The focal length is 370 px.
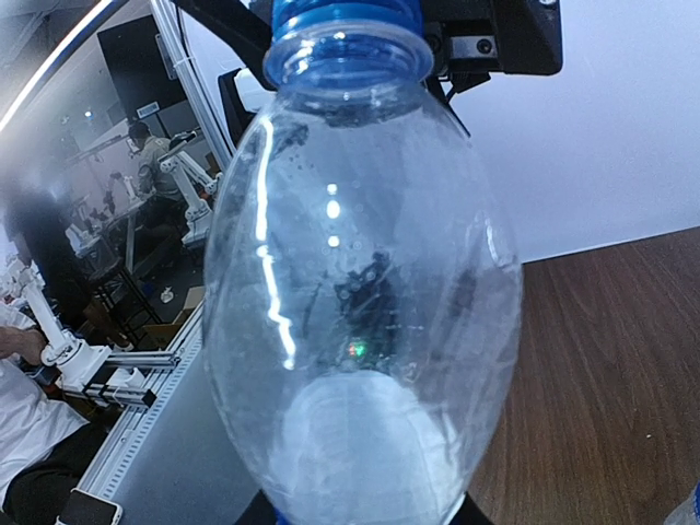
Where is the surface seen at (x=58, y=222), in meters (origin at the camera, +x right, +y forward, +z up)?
(-2.214, 2.148, 0.282)

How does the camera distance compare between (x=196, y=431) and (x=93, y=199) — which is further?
(x=93, y=199)

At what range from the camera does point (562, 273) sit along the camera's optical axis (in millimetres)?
549

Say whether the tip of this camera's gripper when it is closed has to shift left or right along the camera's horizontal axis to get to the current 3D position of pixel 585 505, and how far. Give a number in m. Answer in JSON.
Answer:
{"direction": "right", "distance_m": 0.223}

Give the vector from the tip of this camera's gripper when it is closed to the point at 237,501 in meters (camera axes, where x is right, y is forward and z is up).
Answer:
(-0.154, 0.303, -0.258)

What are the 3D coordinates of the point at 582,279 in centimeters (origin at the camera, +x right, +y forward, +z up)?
(36.4, 52.0, -3.1)

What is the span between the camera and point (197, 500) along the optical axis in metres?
0.407

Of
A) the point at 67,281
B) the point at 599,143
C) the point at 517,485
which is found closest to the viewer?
the point at 517,485

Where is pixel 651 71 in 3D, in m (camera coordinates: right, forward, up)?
(0.494, 0.426, 0.315)

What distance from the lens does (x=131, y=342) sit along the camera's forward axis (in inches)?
92.97

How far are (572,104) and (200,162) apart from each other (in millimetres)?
1149

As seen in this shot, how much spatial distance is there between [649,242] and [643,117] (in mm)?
219

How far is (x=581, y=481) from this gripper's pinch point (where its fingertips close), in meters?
0.340

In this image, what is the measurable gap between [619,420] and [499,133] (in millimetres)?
455

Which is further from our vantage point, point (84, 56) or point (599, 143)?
point (84, 56)

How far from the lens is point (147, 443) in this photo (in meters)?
0.527

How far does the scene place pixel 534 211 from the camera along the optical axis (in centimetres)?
60.8

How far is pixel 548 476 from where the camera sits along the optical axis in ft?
0.996

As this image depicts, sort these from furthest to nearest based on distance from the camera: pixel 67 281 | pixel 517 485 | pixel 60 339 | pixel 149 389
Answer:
pixel 67 281 > pixel 60 339 > pixel 149 389 > pixel 517 485

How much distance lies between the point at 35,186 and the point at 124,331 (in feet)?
4.534

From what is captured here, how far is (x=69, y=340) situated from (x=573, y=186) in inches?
45.24

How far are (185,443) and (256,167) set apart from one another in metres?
0.607

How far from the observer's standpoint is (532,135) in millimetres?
539

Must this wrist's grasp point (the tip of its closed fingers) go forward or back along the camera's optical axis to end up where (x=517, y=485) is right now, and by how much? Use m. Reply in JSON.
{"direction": "forward", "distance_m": 0.218}

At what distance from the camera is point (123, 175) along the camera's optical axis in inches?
115.15

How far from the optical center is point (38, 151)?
261.5cm
